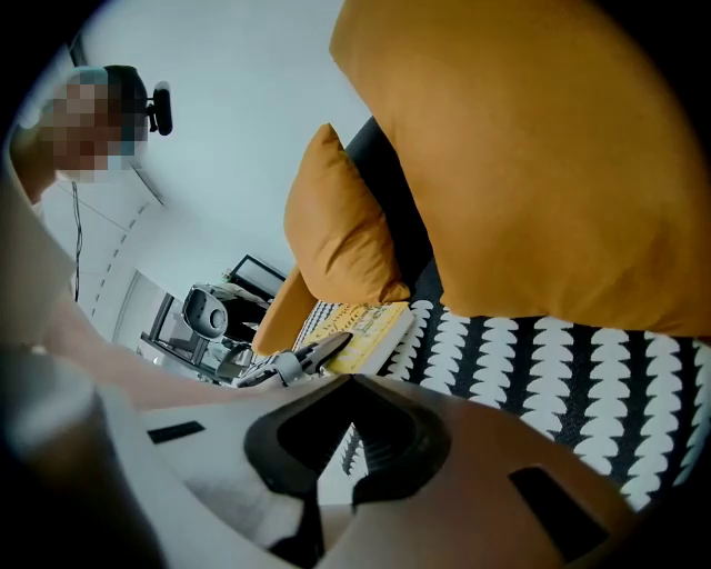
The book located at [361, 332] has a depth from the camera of 287 mm.
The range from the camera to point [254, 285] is 1810 mm.
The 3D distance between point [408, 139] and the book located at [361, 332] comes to 278 mm.
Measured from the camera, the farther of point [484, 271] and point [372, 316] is point [372, 316].
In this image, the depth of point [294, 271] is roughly 742 mm.
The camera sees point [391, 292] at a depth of 309 mm.
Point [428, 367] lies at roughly 202 mm from the camera.
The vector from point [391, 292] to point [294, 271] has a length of 560 mm.
